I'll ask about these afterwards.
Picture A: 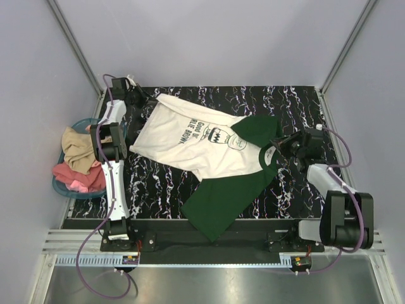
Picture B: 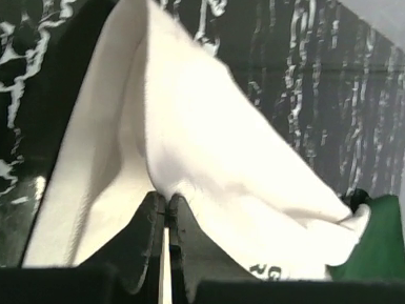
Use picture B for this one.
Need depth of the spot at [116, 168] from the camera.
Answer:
roughly 17.8 cm
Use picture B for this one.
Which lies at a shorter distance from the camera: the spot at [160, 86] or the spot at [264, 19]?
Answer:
the spot at [160, 86]
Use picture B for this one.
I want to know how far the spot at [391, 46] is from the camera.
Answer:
roughly 60.9 cm
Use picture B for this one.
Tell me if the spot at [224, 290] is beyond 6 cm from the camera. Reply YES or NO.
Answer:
NO
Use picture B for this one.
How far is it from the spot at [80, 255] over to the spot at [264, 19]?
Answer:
roughly 19.9 cm
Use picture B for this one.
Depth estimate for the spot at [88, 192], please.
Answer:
roughly 17.3 cm
